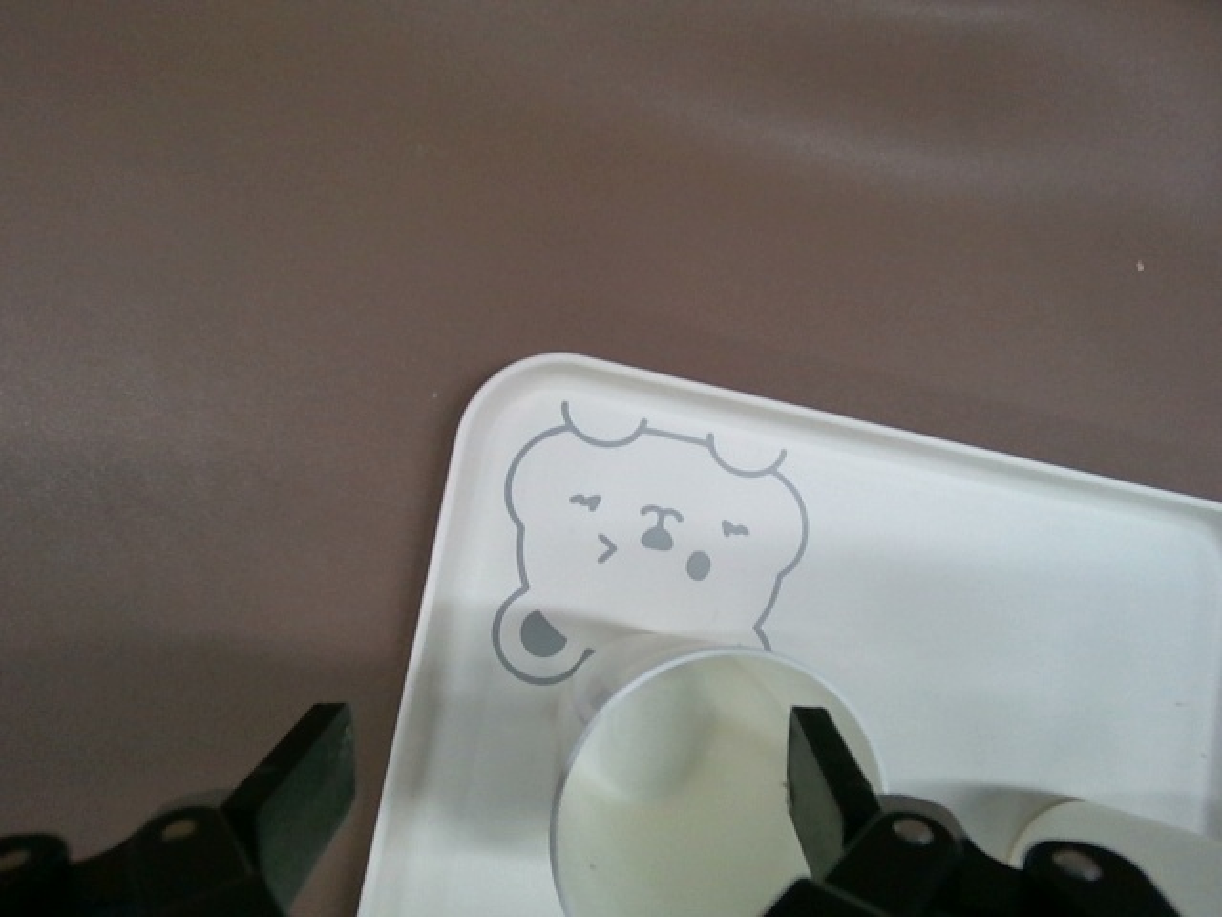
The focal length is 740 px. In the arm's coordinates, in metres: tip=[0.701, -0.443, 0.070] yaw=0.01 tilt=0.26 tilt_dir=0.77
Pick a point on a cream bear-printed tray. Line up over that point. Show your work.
Cream bear-printed tray: pixel (1012, 616)
Where the gripper would land: (543, 684)
Error right in the image ≈ 0.170 m
Error up in the image ≈ 0.014 m
Image right, in the arm's axes = (cos(yaw), sin(yaw)) = (cos(0.01), sin(0.01)) = (1.000, 0.010)
Image up, in the arm's axes = (-sin(yaw), cos(yaw)) = (-0.010, 1.000)
Move = error right × image right + error up × image up = 0.170 × (1.000, 0.010) + 0.014 × (-0.010, 1.000) = (0.170, 0.016) m
Goal = tip + move = (0.701, -0.443) + (0.170, 0.016) = (0.871, -0.427) m
Distance to move = √(0.170² + 0.016²) = 0.171 m
Lined up before the move (within 0.02 m)? 0.171 ≥ 0.02, so no
